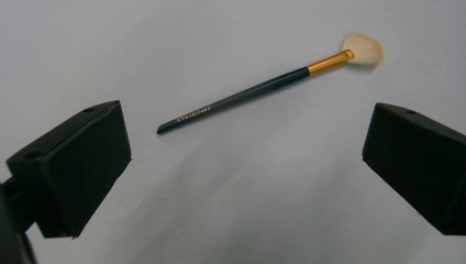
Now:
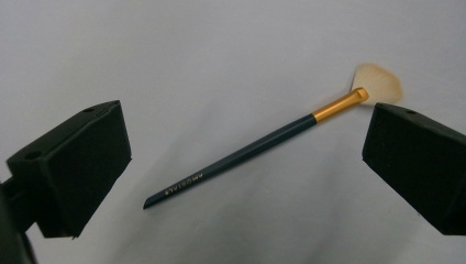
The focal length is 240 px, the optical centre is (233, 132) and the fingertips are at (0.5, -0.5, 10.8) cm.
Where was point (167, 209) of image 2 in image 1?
[179, 138]
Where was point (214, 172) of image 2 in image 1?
[220, 107]
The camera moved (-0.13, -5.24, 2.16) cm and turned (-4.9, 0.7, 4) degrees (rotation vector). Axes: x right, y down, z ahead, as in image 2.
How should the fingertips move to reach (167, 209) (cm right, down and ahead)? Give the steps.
In image 1: (179, 138)
Lens distortion: small
Without the rotation = (179, 138) rotated by (4.9, -0.7, -4) degrees = (176, 121)
Shift in y = 121 - 209 = -88 px
Pixels from centre = 121 - 132 = -11 px
Depth = (focal length · move down - pixels from centre · move ahead) / shift = (240 · (-5.24) - (-11) · 2.16) / (-88) = (-1257.6 - (-23.76)) / (-88) = -1233.84 / (-88) = 14.0 cm
Right of the camera = (x - centre x) · depth / focal length = (167 - 233) · 14.0 / 240 = -3.9 cm
Down from the camera = (y - centre y) · depth / focal length = (209 - 132) · 14.0 / 240 = 4.5 cm
Offset = (right, down, depth) - fingertips = (-3.9, 4.5, 14.0) - (0.5, -0.5, 10.8) = (-4.4, 5.0, 3.2) cm
Is that point where the fingertips would close? no
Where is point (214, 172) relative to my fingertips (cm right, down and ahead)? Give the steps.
In image 1: (220, 107)
Lens distortion: small
Without the rotation = (220, 107) rotated by (4.9, -0.7, -4) degrees = (214, 87)
Shift in y = 87 - 172 = -85 px
Pixels from centre = 87 - 132 = -45 px
Depth = (focal length · move down - pixels from centre · move ahead) / shift = (240 · (-5.24) - (-45) · 2.16) / (-85) = (-1257.6 - (-97.2)) / (-85) = -1160.4 / (-85) = 13.7 cm
Right of the camera = (x - centre x) · depth / focal length = (214 - 233) · 13.7 / 240 = -1.1 cm
Down from the camera = (y - centre y) · depth / focal length = (172 - 132) · 13.7 / 240 = 2.3 cm
Offset = (right, down, depth) - fingertips = (-1.1, 2.3, 13.7) - (0.5, -0.5, 10.8) = (-1.6, 2.8, 2.9) cm
Is that point where the fingertips would close? no
